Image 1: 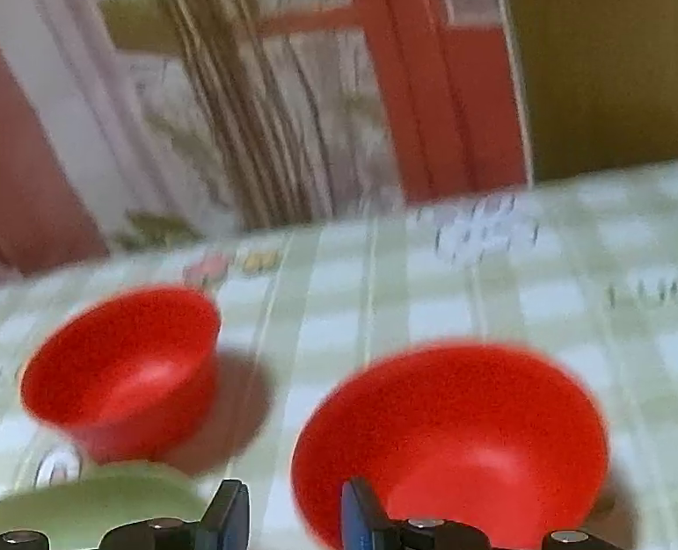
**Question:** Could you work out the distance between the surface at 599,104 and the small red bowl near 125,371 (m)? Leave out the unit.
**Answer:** 0.437

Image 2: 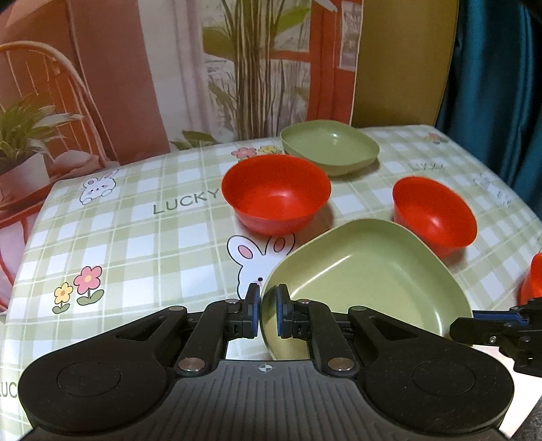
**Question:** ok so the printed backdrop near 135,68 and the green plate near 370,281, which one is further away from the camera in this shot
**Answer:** printed backdrop

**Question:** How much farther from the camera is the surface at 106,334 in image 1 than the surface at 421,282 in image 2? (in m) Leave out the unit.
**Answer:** 0.216

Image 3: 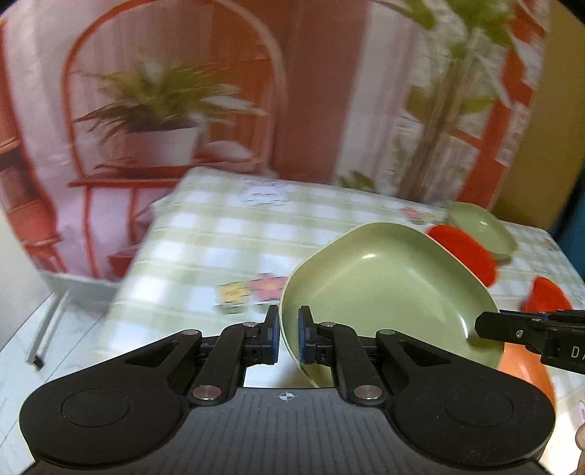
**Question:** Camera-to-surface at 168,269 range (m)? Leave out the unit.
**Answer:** 0.277

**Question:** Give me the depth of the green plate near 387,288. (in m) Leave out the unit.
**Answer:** 0.186

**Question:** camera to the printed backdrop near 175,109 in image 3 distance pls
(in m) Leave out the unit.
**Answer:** 0.381

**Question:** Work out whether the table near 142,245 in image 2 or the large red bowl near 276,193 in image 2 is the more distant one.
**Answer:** large red bowl

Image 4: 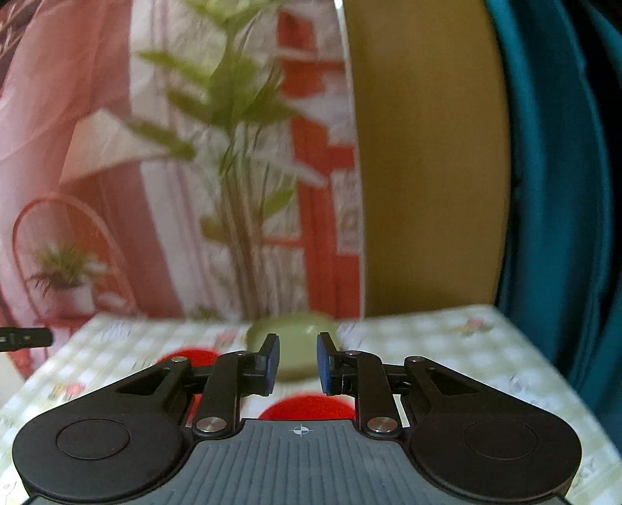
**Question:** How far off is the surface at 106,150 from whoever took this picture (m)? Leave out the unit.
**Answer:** 0.460

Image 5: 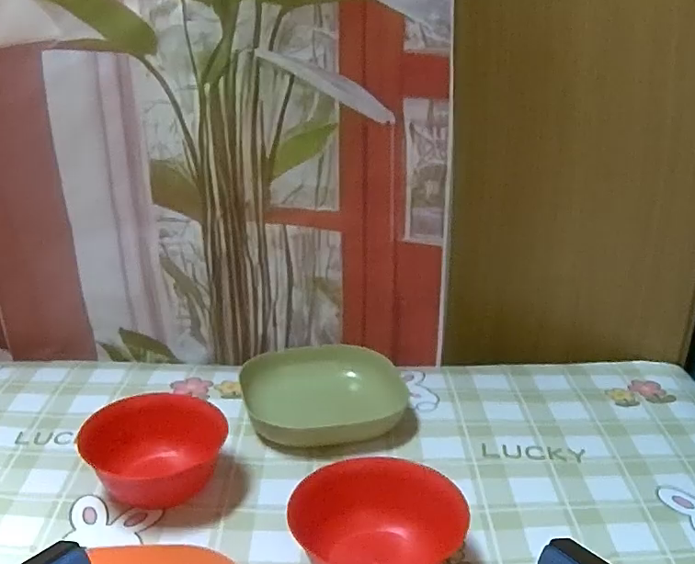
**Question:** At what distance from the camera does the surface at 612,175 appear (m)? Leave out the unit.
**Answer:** 0.716

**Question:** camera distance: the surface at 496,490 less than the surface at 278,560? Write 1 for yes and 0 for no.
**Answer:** 0

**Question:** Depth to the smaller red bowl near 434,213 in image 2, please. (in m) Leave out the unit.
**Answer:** 0.265

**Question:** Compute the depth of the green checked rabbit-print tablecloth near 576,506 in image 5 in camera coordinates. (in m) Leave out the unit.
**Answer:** 0.503

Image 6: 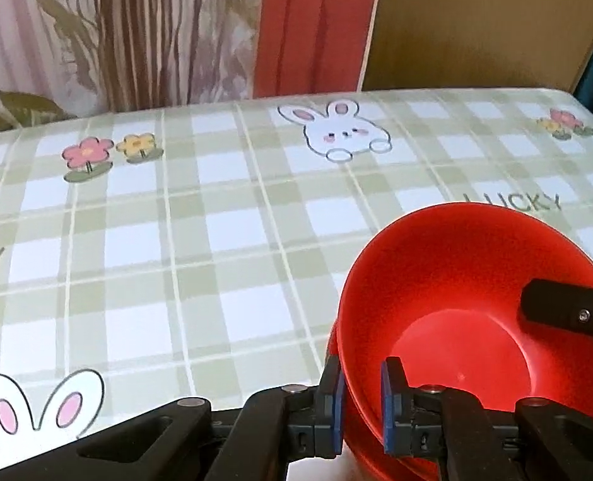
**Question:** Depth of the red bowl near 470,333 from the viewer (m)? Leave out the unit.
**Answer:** 0.188

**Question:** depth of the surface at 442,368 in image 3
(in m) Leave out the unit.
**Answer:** 0.061

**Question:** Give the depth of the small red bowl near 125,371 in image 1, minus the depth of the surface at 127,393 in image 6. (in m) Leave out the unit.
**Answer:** 0.180

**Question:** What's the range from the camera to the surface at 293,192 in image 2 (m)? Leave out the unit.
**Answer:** 0.299

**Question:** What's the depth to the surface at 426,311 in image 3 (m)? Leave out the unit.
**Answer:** 0.176

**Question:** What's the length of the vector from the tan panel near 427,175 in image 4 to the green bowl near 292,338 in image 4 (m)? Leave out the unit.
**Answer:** 0.394

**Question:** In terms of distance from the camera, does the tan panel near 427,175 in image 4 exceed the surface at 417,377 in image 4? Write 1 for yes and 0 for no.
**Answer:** 1

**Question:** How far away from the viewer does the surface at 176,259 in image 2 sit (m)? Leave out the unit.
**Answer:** 0.244

